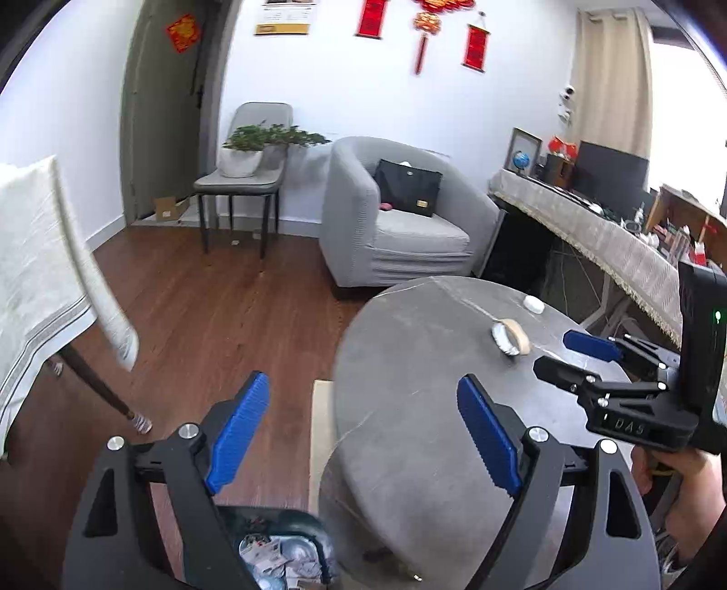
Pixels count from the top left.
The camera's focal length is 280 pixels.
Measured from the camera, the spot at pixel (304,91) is 1.21 m away.
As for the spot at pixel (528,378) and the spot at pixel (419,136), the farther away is the spot at pixel (419,136).
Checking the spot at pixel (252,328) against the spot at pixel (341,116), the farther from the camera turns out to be the spot at pixel (341,116).
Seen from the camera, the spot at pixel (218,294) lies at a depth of 1.11 m.
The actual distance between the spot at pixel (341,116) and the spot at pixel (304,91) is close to 0.27 m.
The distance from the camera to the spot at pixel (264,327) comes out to 1.01 m.
